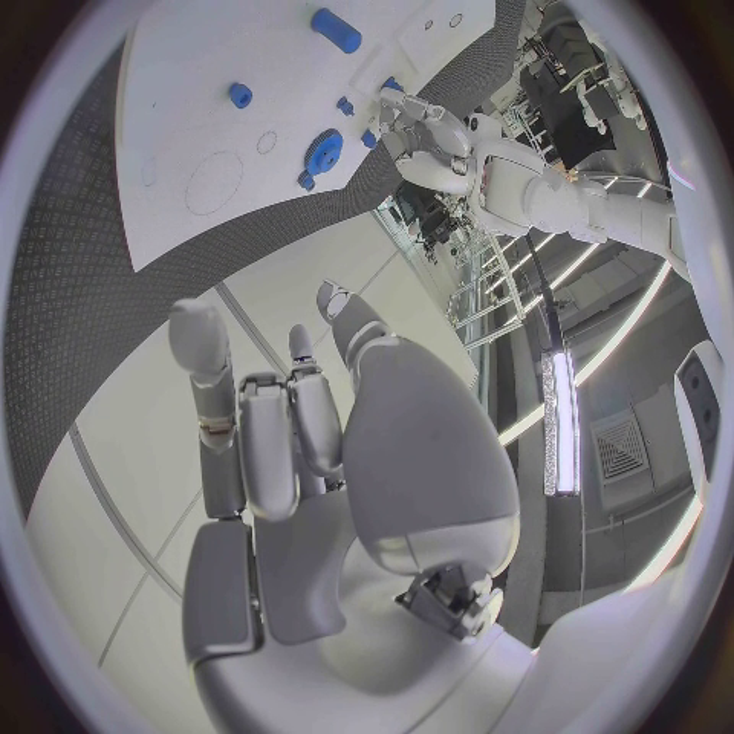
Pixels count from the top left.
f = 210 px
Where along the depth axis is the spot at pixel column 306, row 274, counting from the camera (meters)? ~1.149 meters
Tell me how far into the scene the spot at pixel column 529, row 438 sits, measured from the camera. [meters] ~1.908 meters
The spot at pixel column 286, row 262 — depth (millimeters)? ~1098 millimeters
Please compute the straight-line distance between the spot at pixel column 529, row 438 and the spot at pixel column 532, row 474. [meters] ~0.375 meters
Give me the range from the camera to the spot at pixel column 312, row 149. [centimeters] ~20.7 centimeters
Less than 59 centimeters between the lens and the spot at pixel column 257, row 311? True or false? false
